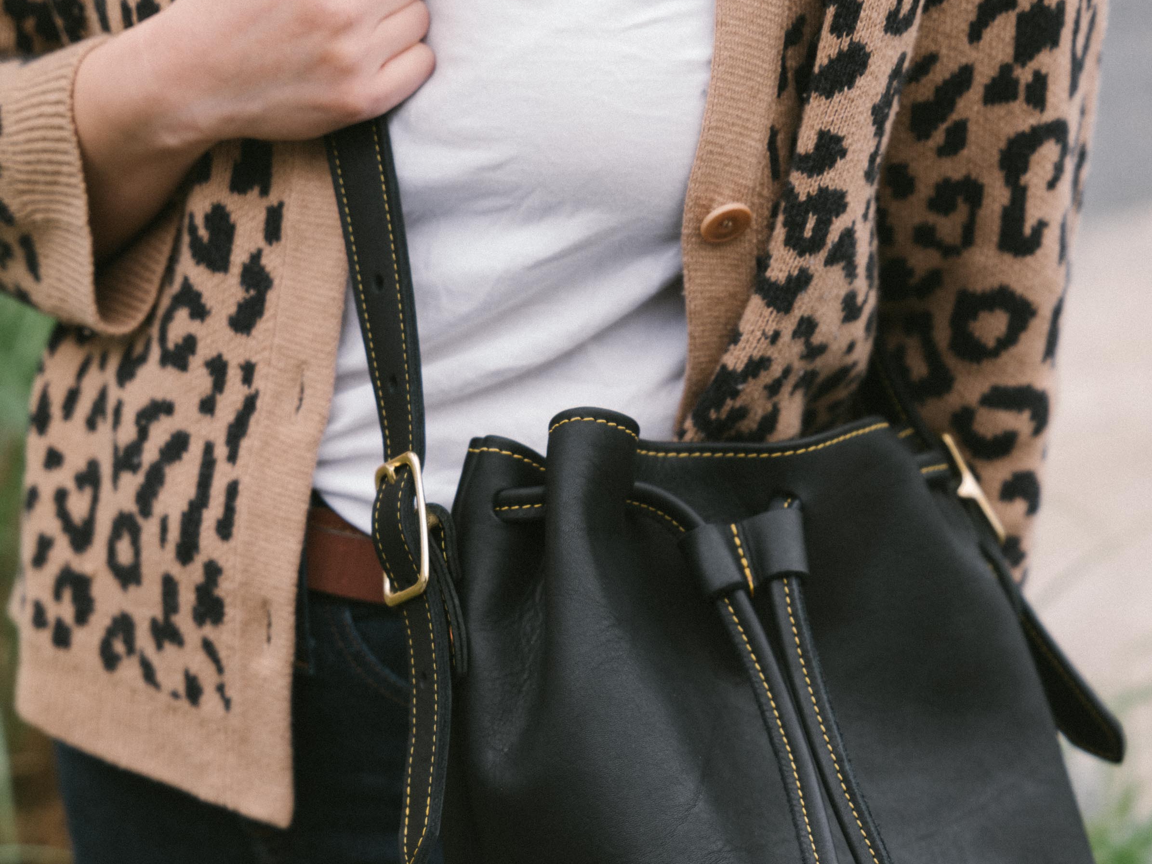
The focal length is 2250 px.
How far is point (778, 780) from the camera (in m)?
0.867
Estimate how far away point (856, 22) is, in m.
0.858
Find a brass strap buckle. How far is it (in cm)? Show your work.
Location: (421, 523)
Opposite edges: (403, 452), (413, 598)
Size in the image = sqrt((413 - 403)^2 + (598 - 452)^2) = 146 px
Actual size: about 5.7 cm
Distance from the camera = focal length * actual size / size in the image = 2250 * 5.7 / 146 = 87.8 cm
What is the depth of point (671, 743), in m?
0.840
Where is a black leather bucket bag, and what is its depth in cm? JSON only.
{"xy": [738, 787], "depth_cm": 85.6}
